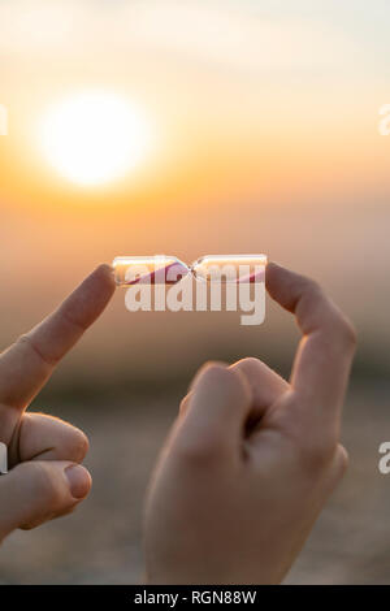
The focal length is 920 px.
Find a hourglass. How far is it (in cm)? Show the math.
Location: (181, 271)
Edge pixels: (115, 271), (264, 268)
Span in pixels = √((264 − 115)² + (271 − 268)²) = 149 px
True span ≈ 6.7 cm
Distance = focal length × true span / span in pixels = 920 × 6.7 / 149 = 41.4 cm
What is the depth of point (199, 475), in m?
0.288
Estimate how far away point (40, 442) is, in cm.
41.7
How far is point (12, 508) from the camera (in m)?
0.374
